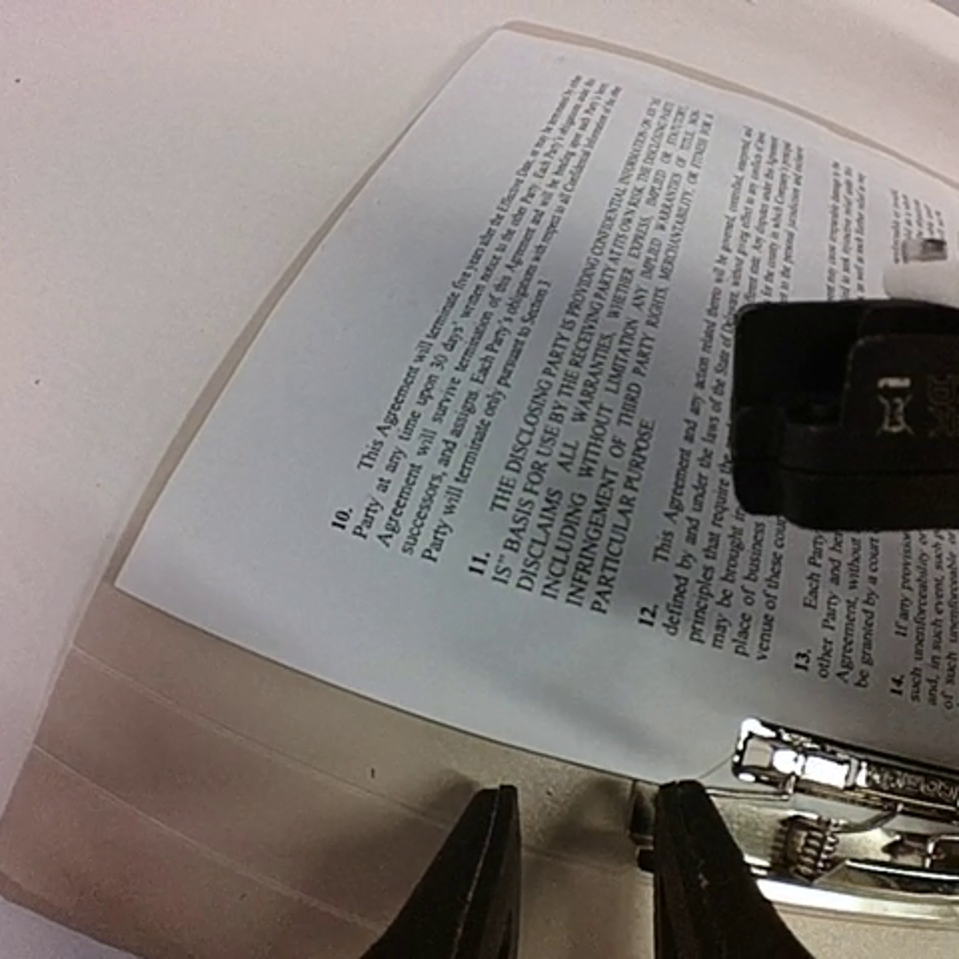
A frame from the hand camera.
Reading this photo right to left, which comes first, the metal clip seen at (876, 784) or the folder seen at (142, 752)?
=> the metal clip
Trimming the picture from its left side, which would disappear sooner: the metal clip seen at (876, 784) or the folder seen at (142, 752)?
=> the folder
